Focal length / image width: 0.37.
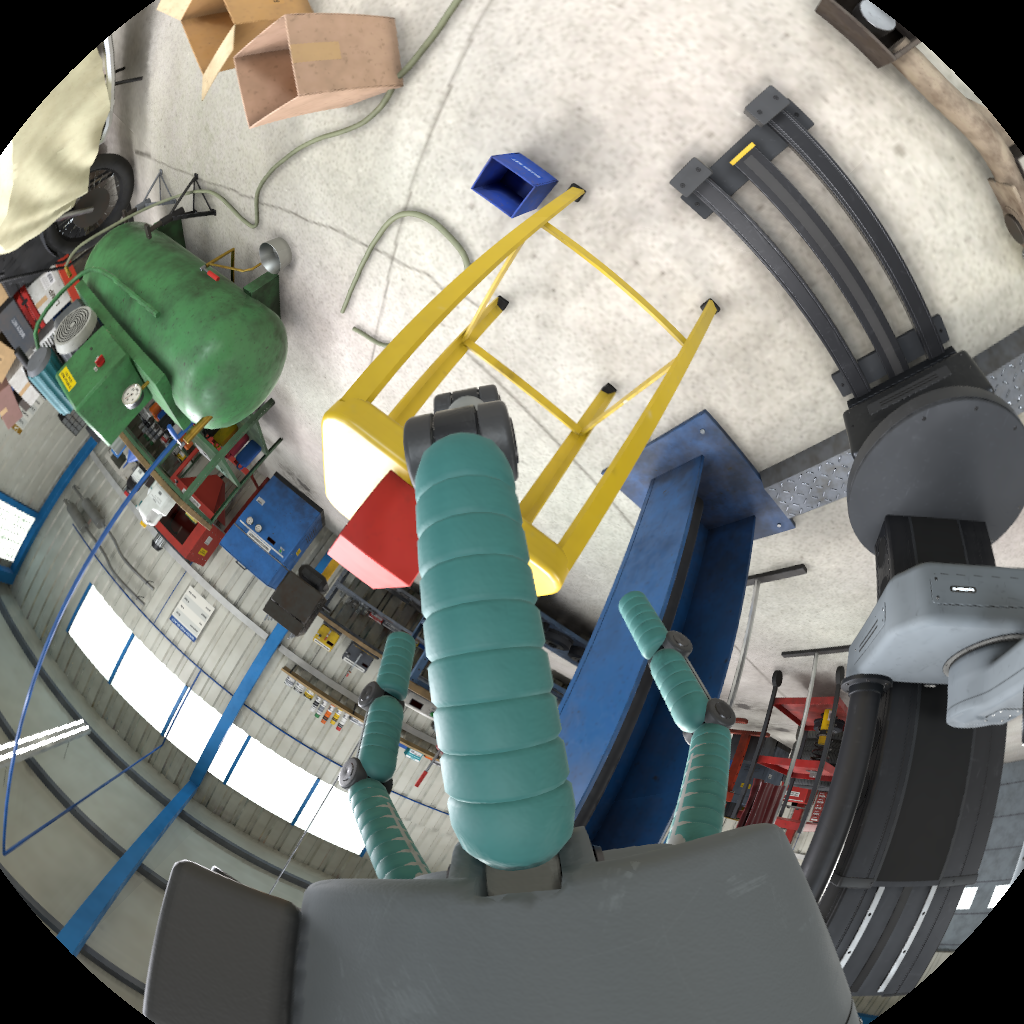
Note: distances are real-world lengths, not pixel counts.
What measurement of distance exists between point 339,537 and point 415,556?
0.212ft

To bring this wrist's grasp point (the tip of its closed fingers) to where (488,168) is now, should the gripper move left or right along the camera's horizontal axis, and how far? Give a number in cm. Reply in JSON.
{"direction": "left", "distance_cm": 3.9}

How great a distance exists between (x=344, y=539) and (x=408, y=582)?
62 millimetres

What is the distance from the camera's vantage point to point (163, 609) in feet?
9.395

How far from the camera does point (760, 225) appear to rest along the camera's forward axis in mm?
418

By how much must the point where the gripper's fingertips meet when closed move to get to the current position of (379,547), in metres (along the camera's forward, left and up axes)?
(0.109, 0.101, -0.002)

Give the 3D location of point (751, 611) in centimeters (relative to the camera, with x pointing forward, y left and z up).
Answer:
(108.4, -82.5, -34.3)

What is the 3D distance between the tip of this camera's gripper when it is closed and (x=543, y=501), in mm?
481

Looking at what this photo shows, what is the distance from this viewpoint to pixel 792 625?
4.151 feet

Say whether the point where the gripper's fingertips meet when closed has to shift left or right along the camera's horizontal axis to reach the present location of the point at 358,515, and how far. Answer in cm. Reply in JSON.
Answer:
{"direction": "left", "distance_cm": 11.7}

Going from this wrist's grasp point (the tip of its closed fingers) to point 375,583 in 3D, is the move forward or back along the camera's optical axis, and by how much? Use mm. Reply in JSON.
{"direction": "forward", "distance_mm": 200}

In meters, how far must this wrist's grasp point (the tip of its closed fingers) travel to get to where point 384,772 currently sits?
0.105

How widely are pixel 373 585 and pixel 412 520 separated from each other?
0.140 m

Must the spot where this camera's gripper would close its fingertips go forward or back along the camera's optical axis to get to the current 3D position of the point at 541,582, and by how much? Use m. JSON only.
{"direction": "forward", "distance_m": 0.167}

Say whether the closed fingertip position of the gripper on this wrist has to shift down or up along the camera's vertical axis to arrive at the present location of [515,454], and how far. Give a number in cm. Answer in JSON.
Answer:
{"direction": "up", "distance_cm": 3.5}

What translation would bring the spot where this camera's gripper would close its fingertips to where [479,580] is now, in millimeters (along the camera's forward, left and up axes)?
(-130, 0, 18)

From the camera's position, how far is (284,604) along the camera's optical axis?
1.721 m

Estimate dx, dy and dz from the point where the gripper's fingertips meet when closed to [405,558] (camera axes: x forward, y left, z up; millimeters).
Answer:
(119, 82, -11)

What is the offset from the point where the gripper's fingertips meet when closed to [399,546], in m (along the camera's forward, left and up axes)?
(0.118, 0.087, -0.002)

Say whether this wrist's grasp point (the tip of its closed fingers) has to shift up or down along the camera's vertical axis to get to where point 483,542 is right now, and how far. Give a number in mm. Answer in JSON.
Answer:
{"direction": "up", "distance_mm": 22}
